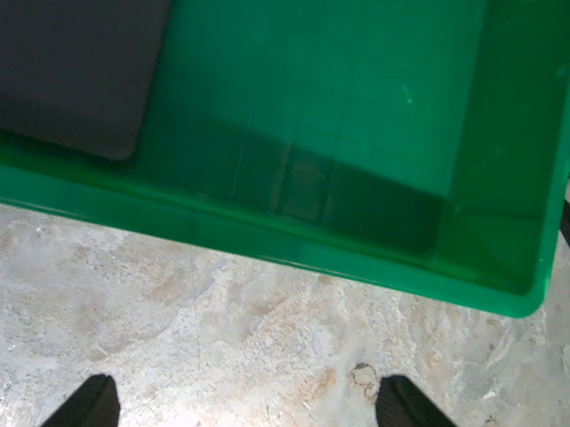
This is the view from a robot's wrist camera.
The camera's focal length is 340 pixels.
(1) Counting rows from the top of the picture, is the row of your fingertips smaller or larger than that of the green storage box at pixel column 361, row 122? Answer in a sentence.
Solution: The row number is larger for the fingertips.
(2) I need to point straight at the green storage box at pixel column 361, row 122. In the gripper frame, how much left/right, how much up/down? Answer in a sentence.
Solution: Go 6.8 cm to the right and 3.1 cm up.
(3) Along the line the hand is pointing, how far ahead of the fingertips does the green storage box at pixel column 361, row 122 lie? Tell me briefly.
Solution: 14.2 cm along the approach axis.
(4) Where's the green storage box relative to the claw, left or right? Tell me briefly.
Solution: Easy: right.
